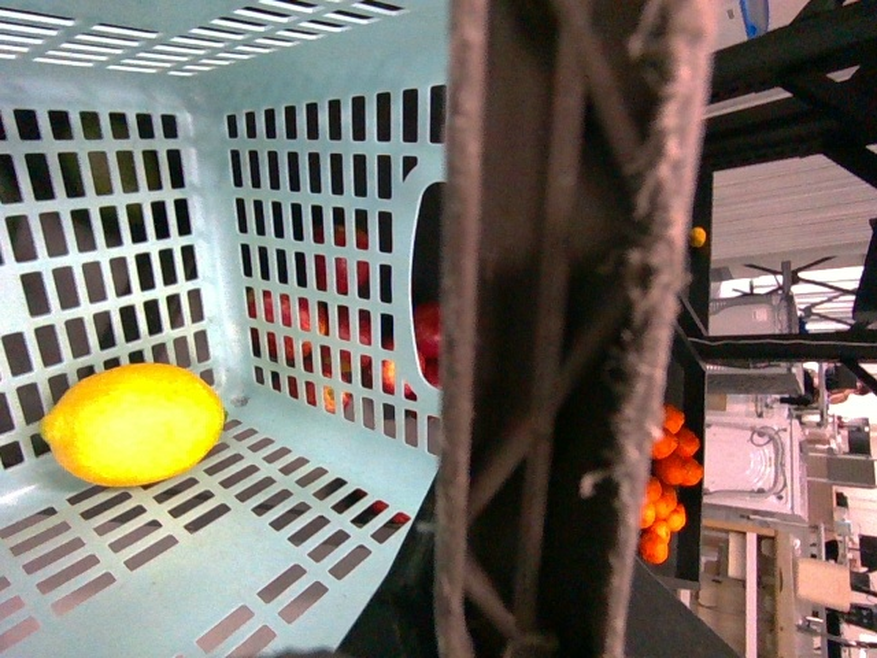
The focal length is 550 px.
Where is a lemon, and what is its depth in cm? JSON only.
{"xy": [132, 424], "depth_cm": 26.3}
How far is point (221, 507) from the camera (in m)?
0.272
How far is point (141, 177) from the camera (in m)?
0.288
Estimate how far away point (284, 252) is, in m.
0.305
